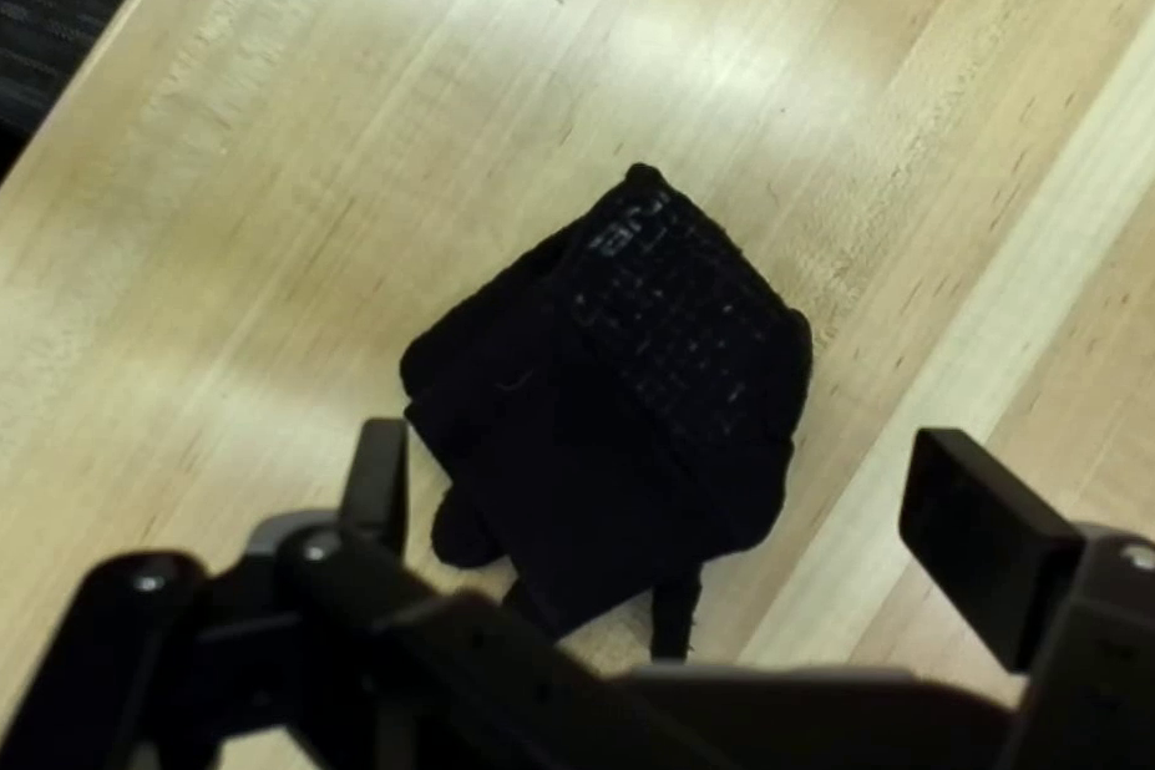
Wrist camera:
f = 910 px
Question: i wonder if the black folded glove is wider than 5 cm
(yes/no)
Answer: yes

